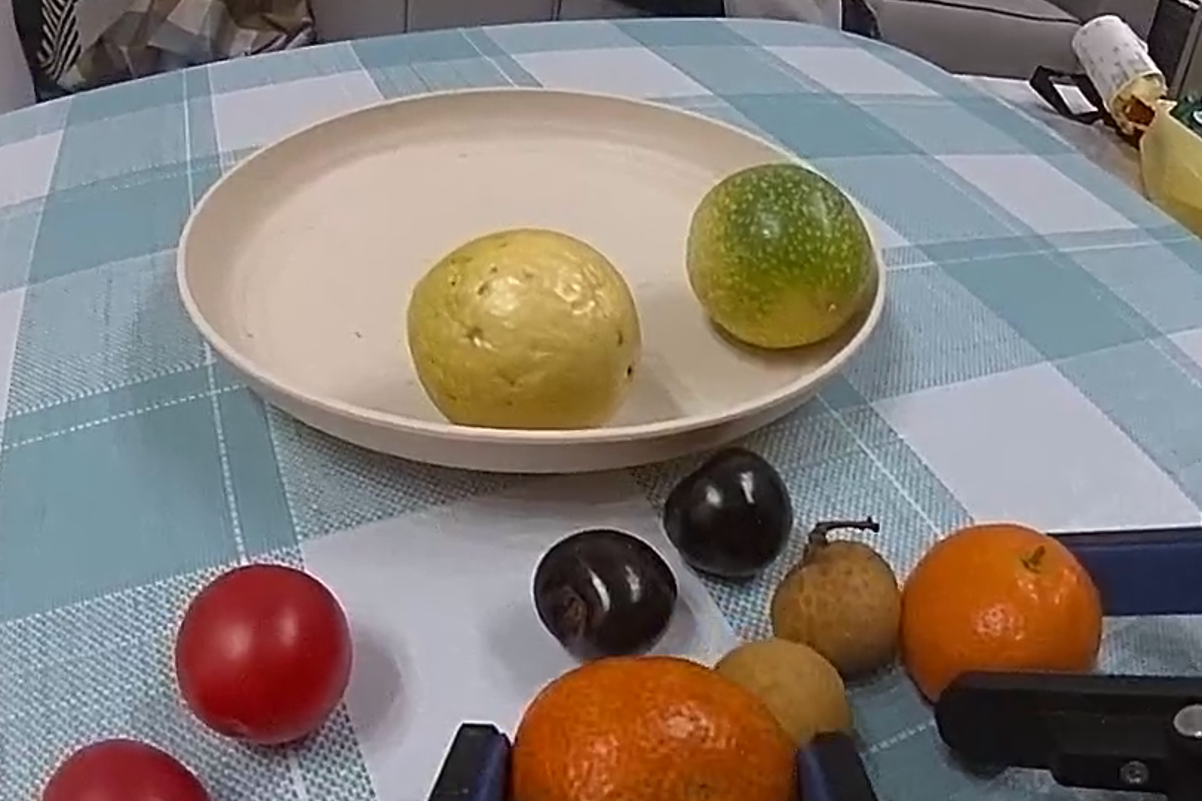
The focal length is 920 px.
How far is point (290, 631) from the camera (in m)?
0.139
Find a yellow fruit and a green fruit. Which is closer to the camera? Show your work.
Yellow fruit: pixel (521, 327), depth ≈ 17.3 cm
Green fruit: pixel (778, 258), depth ≈ 21.5 cm
Depths: 17.3 < 21.5
Closer: yellow fruit
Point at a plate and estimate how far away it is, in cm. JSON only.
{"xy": [324, 239], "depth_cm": 25.8}
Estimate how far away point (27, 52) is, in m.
1.103
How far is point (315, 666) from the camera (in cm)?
14.1
